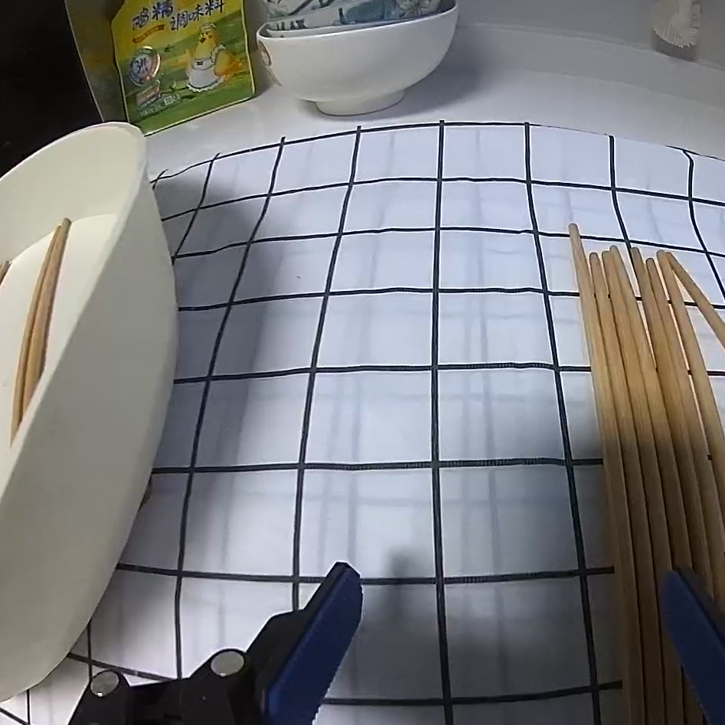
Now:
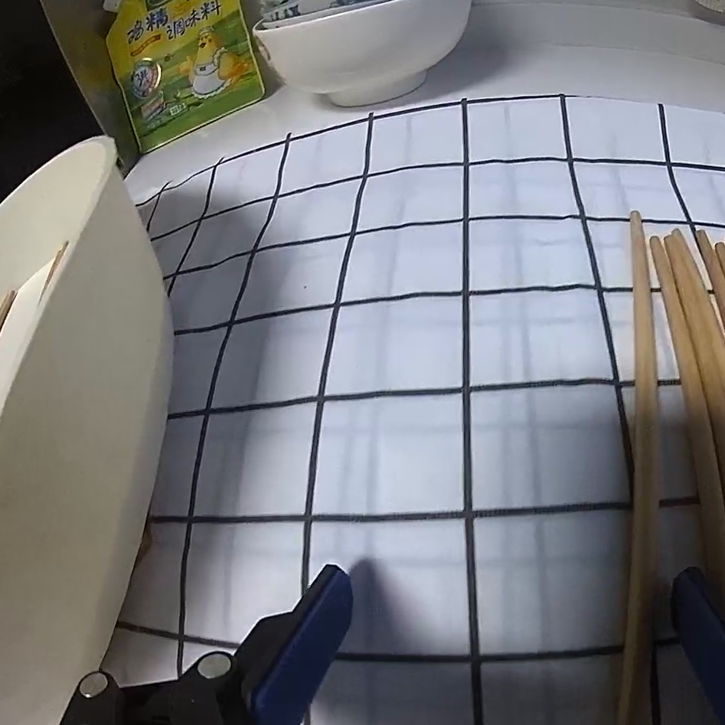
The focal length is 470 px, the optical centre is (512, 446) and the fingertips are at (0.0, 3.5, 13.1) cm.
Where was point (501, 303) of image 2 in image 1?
[465, 300]
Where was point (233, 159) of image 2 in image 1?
[230, 156]
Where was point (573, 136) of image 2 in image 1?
[532, 161]
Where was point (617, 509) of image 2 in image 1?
[554, 464]
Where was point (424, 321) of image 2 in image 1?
[400, 311]
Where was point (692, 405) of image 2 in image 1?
[616, 389]
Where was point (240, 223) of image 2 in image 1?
[236, 215]
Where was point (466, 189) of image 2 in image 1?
[438, 202]
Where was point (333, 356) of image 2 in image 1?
[323, 337]
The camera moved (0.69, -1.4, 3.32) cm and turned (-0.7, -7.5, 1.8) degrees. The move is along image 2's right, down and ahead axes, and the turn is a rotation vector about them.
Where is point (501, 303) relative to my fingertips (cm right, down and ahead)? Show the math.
In image 1: (465, 300)
Lens distortion: too large to triangulate
Depth: about 15.5 cm
Right of the camera: about -0.4 cm
Down from the camera: about -4.9 cm
Offset = (right, down, depth) - fingertips = (-0.4, -4.9, 15.5) - (0.0, 3.5, 13.1) = (-0.4, -8.4, 2.4) cm
Would the fingertips close on that exact spot? no
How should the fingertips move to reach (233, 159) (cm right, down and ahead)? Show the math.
In image 1: (230, 156)
Lens distortion: too large to triangulate
Depth: about 18.7 cm
Right of the camera: about -15.2 cm
Down from the camera: about -15.7 cm
Offset = (right, down, depth) - fingertips = (-15.2, -15.7, 18.7) - (0.0, 3.5, 13.1) = (-15.2, -19.2, 5.6) cm
Would the fingertips close on that exact spot? no
